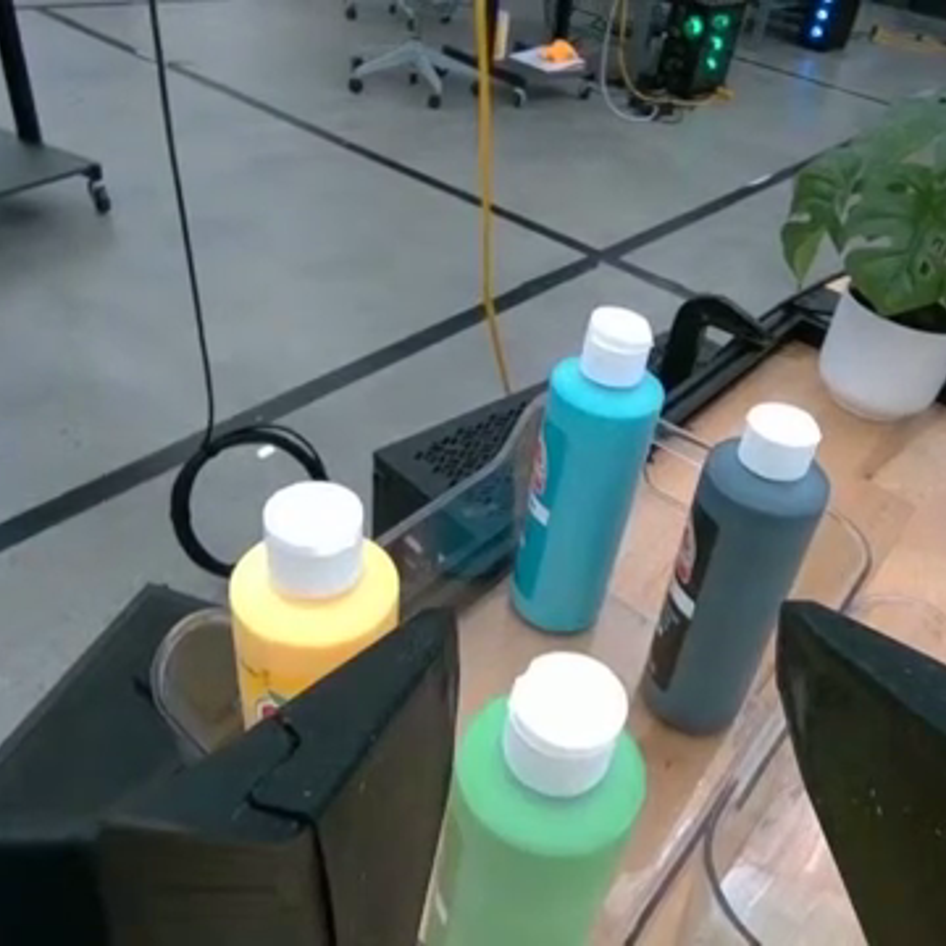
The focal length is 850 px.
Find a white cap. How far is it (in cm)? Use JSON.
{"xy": [568, 705], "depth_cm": 19.5}
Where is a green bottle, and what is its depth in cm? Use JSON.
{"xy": [553, 776], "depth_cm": 19.6}
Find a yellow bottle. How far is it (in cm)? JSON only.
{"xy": [311, 587], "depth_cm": 23.4}
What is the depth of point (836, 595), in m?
0.487
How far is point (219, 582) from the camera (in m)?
1.564
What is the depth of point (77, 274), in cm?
238.2
